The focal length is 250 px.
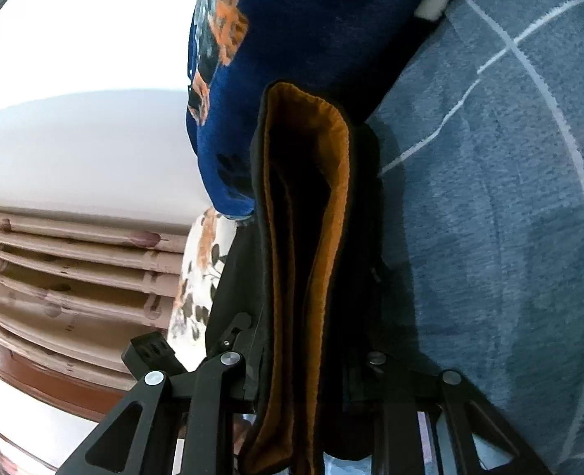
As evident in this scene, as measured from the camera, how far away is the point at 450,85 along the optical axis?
0.252 feet

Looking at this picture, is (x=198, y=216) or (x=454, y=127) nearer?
(x=454, y=127)

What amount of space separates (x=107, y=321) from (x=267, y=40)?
3.893 feet

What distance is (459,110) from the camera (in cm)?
7.4

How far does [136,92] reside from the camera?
0.36 meters

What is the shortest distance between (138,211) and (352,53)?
98.9 cm

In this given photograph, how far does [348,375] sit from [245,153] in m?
0.22

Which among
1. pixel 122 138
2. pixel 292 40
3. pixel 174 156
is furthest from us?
pixel 174 156

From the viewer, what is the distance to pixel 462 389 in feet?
0.19

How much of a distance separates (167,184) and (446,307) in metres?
0.77

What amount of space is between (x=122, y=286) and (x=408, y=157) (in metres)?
1.07

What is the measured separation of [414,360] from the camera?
0.284ft

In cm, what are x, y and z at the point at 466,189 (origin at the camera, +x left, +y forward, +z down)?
(-6.1, 7.4, -1.7)

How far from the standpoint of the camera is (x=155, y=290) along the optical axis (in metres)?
0.89

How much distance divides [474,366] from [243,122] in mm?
232

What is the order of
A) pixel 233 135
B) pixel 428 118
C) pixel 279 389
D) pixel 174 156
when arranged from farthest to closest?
pixel 174 156 > pixel 233 135 > pixel 428 118 > pixel 279 389

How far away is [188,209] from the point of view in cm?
86.4

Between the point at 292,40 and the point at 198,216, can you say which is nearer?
the point at 292,40

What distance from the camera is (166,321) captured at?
0.89 m

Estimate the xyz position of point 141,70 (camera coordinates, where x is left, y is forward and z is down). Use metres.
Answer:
(0.261, 0.309, -0.287)

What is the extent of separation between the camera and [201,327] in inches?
24.19

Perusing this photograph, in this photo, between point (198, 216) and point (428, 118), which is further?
point (198, 216)

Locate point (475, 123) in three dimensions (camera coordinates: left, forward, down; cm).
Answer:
(-6.6, 6.8, -4.2)
